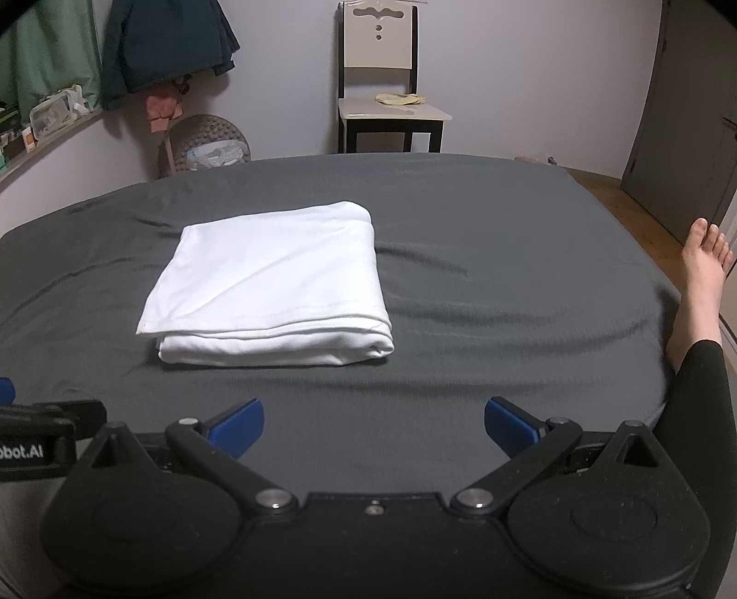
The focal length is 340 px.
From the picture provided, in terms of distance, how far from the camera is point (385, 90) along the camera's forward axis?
1.377m

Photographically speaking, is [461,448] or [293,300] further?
[293,300]

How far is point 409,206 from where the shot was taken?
48.6 cm

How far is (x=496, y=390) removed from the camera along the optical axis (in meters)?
0.289

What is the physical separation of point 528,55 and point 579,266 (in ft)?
5.320

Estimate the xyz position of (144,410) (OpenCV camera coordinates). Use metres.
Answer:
(-0.216, 0.085, 0.258)

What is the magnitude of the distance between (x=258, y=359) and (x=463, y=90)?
172.7 centimetres

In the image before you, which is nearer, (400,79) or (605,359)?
(605,359)

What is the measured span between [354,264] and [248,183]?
0.302 meters

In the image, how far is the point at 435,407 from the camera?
0.907 ft

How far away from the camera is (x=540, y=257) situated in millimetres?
428

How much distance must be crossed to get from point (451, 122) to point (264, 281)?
1633 mm

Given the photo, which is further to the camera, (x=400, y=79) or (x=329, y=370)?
(x=400, y=79)

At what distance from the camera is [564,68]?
128.7 centimetres

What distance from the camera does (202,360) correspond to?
0.945 ft

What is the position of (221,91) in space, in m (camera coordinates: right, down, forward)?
(-0.755, -1.112, 1.272)

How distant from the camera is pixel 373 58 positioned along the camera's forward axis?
1.225 m

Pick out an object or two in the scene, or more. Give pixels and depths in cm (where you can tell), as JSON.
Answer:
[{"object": "seat", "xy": [372, 110], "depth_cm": 115.3}, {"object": "black trouser leg", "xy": [700, 392]}]
